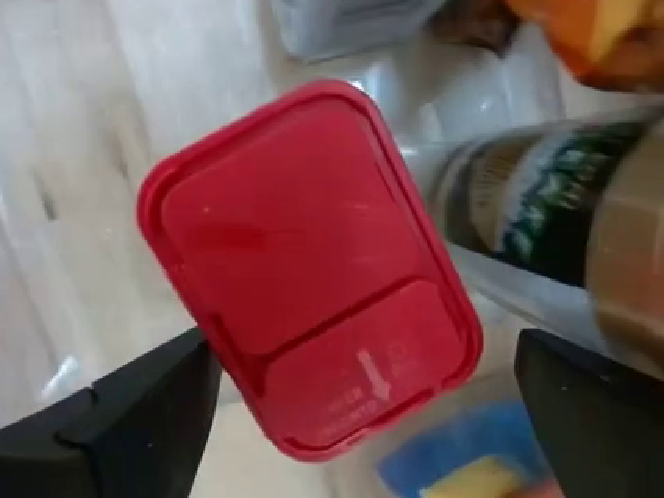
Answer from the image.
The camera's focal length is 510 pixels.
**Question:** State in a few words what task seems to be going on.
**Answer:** Picking up a red-lidded container

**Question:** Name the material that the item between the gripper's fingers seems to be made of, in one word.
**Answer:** Plastic

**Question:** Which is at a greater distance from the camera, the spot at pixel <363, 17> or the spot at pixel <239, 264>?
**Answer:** spot at pixel <363, 17>

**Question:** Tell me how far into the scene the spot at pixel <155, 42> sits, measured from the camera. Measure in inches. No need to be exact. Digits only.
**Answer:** 6

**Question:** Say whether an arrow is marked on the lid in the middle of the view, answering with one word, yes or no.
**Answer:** Yes

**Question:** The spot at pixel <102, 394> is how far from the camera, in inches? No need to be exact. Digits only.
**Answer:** 3

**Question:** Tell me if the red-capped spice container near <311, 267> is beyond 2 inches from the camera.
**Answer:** yep

